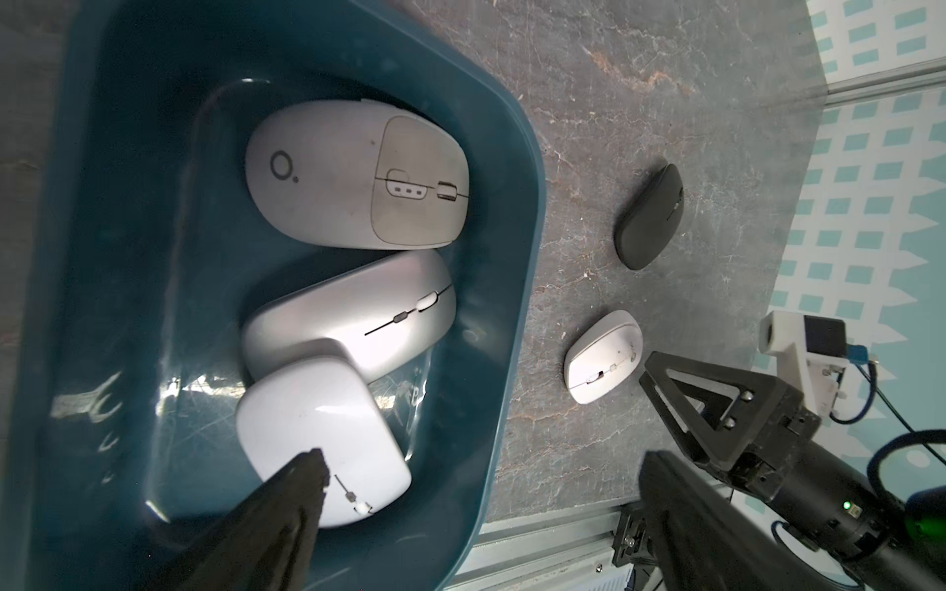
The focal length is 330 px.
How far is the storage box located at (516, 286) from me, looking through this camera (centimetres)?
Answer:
I'd estimate 17.7 cm.
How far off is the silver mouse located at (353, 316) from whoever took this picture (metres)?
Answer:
0.161 m from the camera.
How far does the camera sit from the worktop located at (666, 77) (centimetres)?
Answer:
Depth: 32.4 cm.
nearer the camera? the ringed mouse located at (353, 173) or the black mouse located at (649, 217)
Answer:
Going with the ringed mouse.
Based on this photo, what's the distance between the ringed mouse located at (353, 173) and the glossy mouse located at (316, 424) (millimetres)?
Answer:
Somewhere around 110 mm.
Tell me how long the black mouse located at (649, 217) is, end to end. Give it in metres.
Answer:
Maybe 0.101 m.
